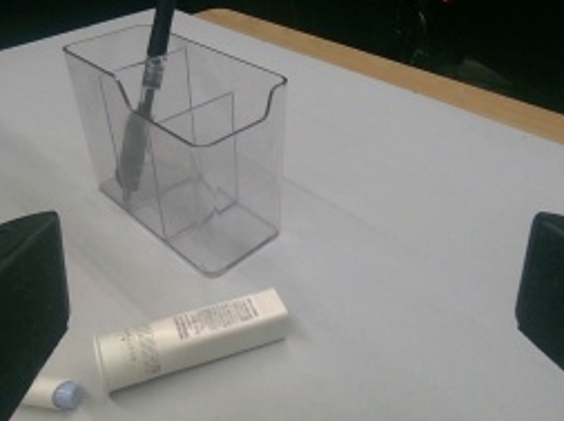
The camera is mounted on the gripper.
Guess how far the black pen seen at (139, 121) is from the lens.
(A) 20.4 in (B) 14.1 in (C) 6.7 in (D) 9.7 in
D
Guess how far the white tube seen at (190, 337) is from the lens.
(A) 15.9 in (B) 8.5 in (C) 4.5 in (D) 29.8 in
B
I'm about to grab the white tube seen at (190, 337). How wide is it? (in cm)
2.3 cm
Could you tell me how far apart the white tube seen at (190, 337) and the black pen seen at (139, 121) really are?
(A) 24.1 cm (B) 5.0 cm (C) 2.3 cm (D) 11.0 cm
D
